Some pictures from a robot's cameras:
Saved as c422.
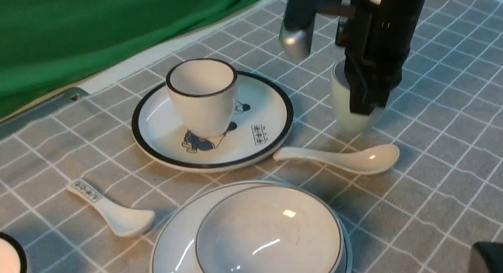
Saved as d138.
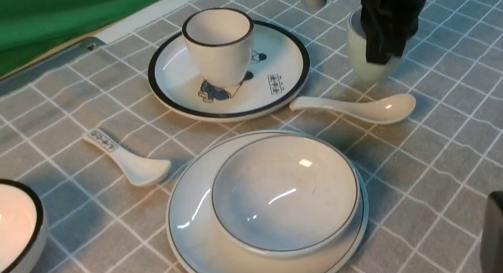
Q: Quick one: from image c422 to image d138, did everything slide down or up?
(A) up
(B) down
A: A
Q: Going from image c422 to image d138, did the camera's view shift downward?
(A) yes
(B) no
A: A
